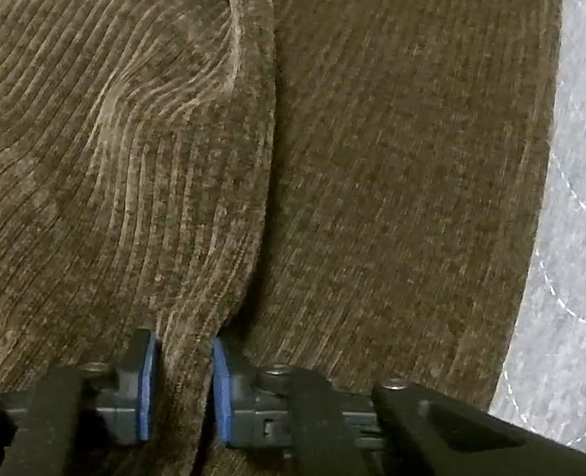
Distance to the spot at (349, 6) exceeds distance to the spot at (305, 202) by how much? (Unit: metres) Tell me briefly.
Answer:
The spot at (349, 6) is farther from the camera than the spot at (305, 202) by 0.063 m.
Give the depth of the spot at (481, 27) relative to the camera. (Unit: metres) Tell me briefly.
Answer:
Looking through the camera, the spot at (481, 27) is about 0.285 m away.
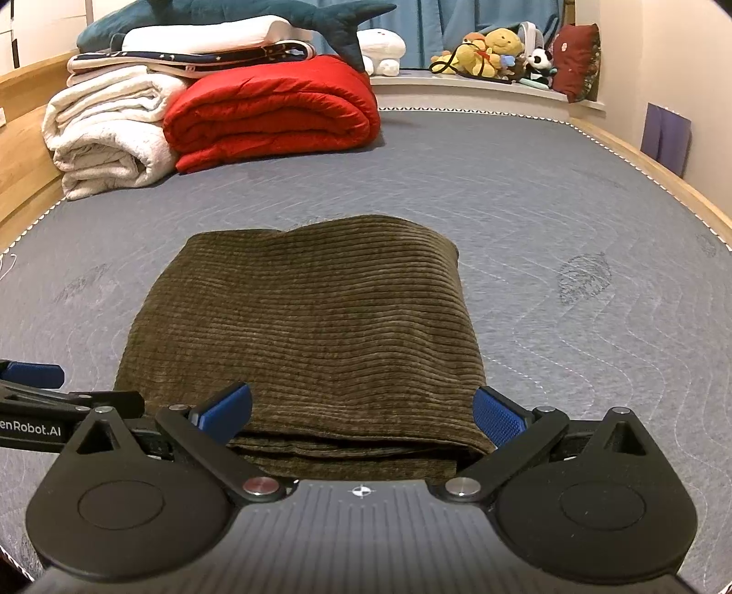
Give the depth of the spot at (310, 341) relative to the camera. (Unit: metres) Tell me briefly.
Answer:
Looking through the camera, the spot at (310, 341) is about 0.278 m away.
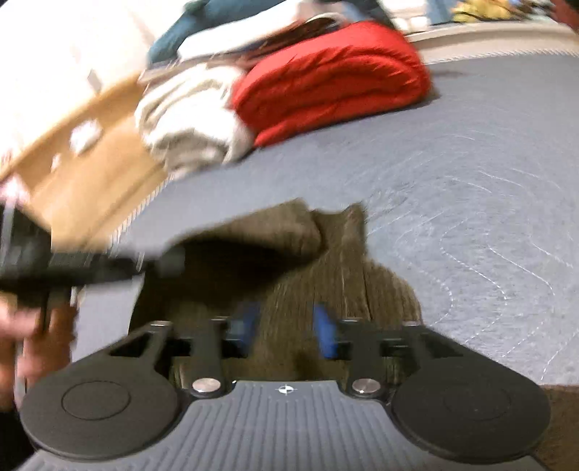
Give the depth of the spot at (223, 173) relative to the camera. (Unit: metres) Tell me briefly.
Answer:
Looking through the camera, the spot at (223, 173) is about 0.885 m away.
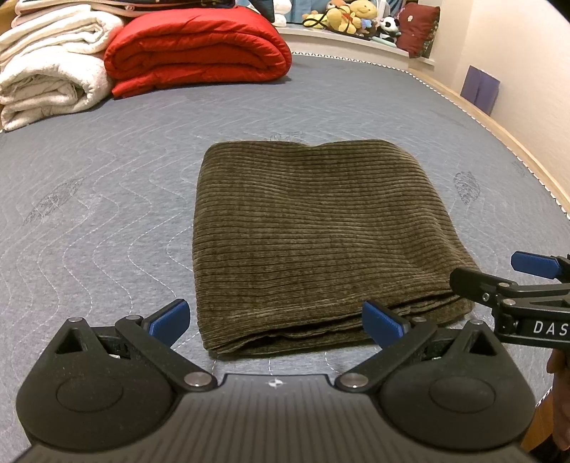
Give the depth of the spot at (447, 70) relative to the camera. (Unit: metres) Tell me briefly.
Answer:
Looking through the camera, the spot at (447, 70) is about 1.183 m away.
